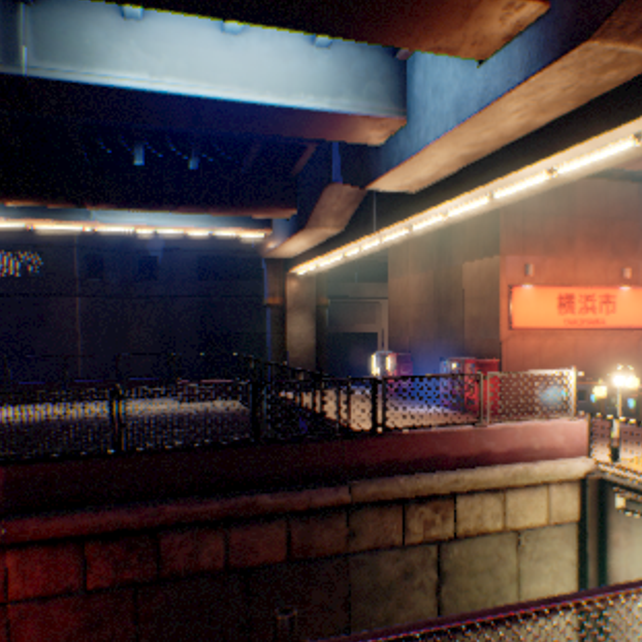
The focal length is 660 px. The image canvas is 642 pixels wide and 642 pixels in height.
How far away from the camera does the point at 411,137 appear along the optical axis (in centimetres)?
1409

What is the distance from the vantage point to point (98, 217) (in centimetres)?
2886

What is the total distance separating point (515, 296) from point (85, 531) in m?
16.4

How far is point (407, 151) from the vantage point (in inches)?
564

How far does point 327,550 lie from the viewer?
520 inches

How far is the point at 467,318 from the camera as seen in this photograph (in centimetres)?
2585

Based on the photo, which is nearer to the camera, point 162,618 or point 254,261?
point 162,618

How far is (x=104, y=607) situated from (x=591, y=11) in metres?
12.3

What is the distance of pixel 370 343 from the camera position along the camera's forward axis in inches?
1959

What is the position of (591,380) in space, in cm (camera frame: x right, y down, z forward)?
(1027, 226, 2360)

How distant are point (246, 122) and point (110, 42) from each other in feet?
9.83

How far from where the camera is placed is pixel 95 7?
13.0 metres

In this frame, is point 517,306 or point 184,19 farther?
point 517,306

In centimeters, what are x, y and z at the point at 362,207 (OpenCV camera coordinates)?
(154, -374, 2231)

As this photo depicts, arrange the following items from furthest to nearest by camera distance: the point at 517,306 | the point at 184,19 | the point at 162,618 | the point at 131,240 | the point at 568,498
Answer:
the point at 131,240, the point at 517,306, the point at 568,498, the point at 184,19, the point at 162,618

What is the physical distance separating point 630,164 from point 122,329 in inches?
1428

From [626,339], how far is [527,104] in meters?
17.0

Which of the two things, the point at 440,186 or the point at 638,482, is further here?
the point at 440,186

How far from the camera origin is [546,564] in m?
14.4

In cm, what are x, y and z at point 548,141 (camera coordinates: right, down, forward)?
(413, -321, 1158)

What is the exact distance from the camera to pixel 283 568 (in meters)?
13.0

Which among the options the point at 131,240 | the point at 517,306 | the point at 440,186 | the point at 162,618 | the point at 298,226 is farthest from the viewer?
the point at 131,240

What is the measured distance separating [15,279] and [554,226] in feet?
107
